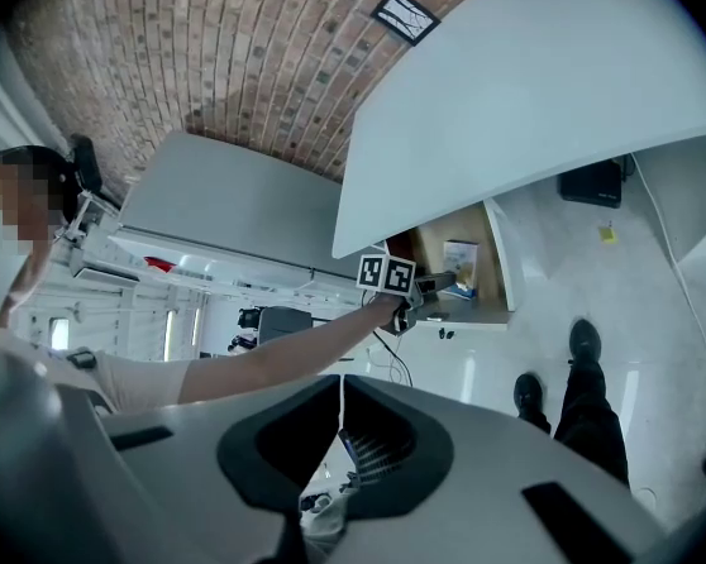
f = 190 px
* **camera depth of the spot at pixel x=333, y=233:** 88.4 centimetres
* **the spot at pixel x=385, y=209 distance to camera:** 32.0 centimetres
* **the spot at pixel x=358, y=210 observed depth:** 41.0 centimetres
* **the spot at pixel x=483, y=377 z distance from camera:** 69.1 centimetres
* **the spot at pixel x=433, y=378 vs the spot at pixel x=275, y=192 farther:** the spot at pixel x=433, y=378
